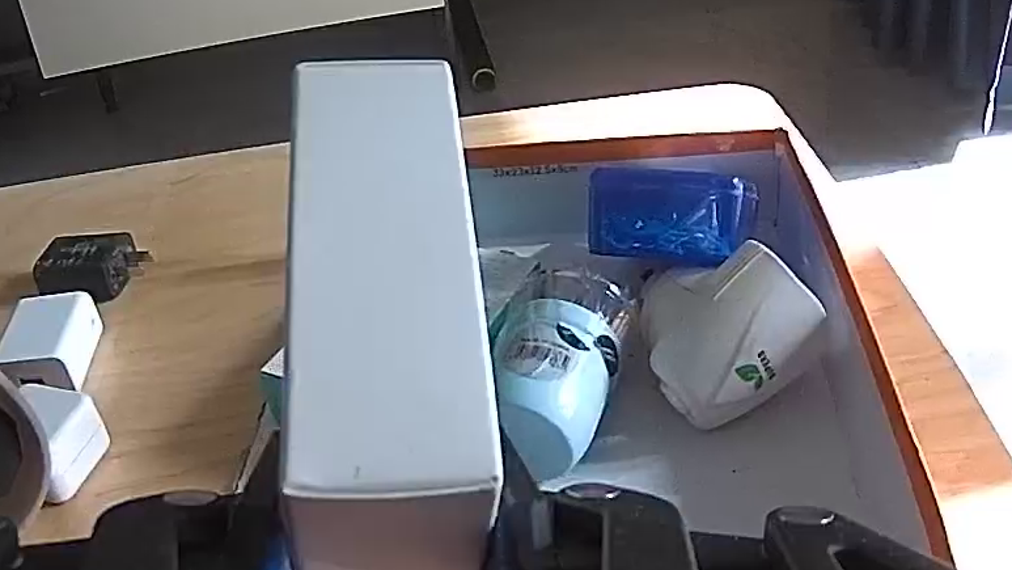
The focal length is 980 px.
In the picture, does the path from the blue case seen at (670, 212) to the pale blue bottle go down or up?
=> down
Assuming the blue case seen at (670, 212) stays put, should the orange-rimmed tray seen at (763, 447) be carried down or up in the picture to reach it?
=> up
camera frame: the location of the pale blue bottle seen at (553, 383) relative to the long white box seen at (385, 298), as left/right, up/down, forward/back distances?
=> right 2.2 inches; down 1.7 inches; forward 8.0 inches
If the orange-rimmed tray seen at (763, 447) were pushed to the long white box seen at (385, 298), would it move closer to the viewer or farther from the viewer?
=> closer
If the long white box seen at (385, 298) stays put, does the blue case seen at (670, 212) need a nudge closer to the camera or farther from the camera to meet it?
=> closer
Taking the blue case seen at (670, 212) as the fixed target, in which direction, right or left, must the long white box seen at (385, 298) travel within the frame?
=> right
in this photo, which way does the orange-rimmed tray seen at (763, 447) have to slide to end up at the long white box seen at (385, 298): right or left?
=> left
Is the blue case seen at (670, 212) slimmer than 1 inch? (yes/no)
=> no
